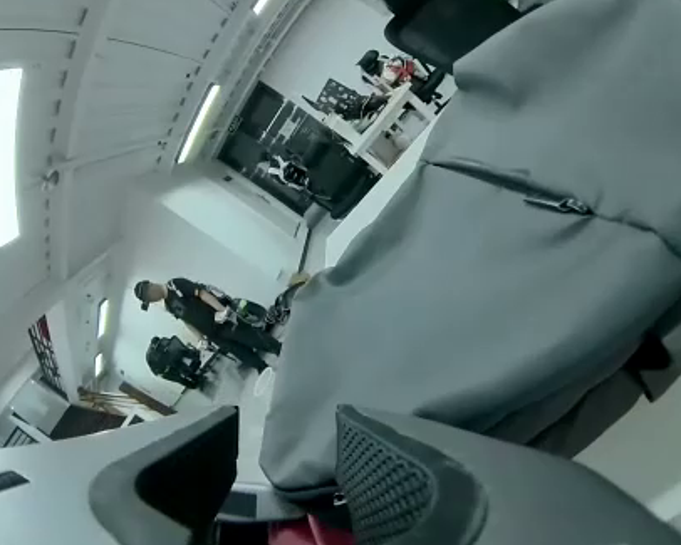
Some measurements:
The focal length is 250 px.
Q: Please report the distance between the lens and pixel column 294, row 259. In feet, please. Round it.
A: 14 ft.
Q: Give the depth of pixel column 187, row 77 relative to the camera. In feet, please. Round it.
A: 8 ft.
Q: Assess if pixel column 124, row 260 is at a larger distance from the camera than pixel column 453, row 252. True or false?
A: True.
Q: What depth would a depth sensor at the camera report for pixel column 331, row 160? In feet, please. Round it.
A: 9 ft.
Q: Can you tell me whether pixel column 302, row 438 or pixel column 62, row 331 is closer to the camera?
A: Pixel column 302, row 438.
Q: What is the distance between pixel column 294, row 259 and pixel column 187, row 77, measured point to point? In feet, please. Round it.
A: 10 ft.
